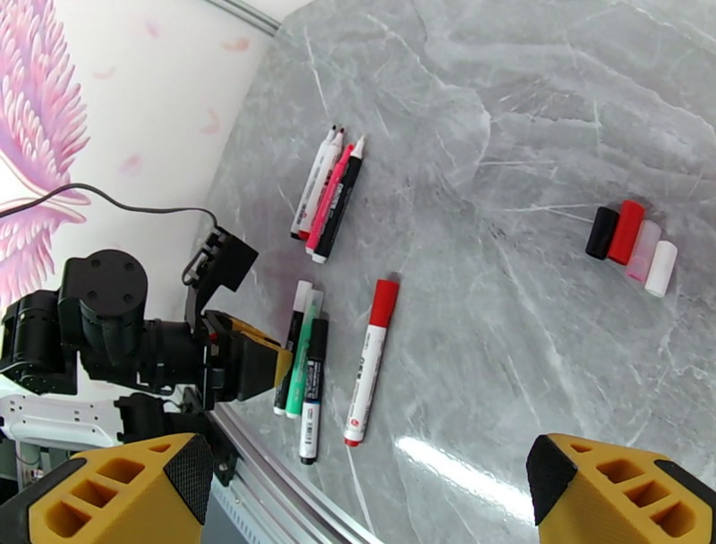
**Question:** Please give the horizontal and the vertical move that line up the jaws with the translucent white cap near [665, 256]. Use centimetres.
**Answer:** right: 17.1 cm / up: 1.8 cm

**Question:** pointing line of jaws within 5 cm of the short red plastic cap near [386, 290]
**Answer:** no

**Question:** distance gripper fingertips→the pink marker near [319, 222], in centimetres?
**Answer:** 31.7 cm

**Question:** How far forward must the end effector still travel before its fingertips draw level with the short red plastic cap near [386, 290], in centimetres?
**Answer:** 21.2 cm

**Question:** What's the z-distance of the translucent white cap near [665, 256] from the camera, in centimetres?
**Answer:** 16.6 cm

